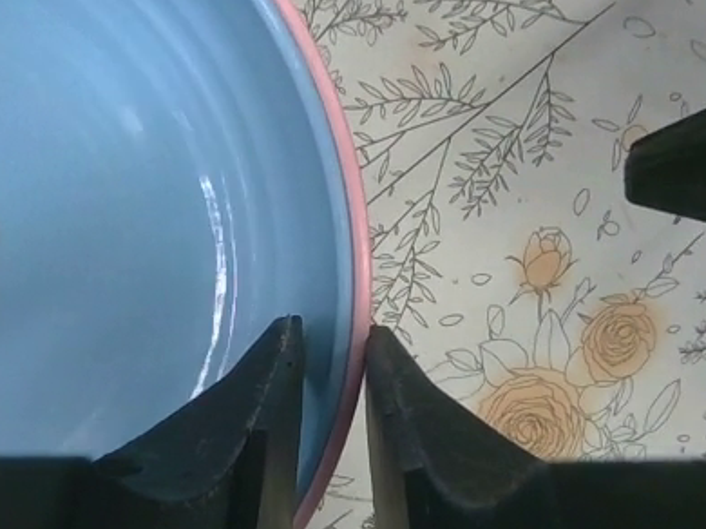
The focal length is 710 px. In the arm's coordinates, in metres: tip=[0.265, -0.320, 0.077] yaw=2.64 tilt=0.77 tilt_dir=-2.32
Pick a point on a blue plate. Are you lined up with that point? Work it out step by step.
Blue plate: at (60, 183)
Going straight down, the gripper lands at: (332, 339)
Offset right in the image ≈ -0.057 m
Offset up in the image ≈ 0.031 m
Image right, in the arm's axes = (cos(yaw), sin(yaw)) = (cos(2.64), sin(2.64)) = (-0.877, 0.481)
Image up, in the arm's axes = (-sin(yaw), cos(yaw)) = (-0.481, -0.877)
Move = offset right · image right + offset up · image up = -0.057 · (-0.877, 0.481) + 0.031 · (-0.481, -0.877) = (0.035, -0.055) m
Goal = tip + move = (0.265, -0.320) + (0.035, -0.055) = (0.300, -0.375) m
Distance to move = √(0.035² + (-0.055)²) = 0.065 m
Lined up (within 0.02 m)? 0.065 ≥ 0.02, so no
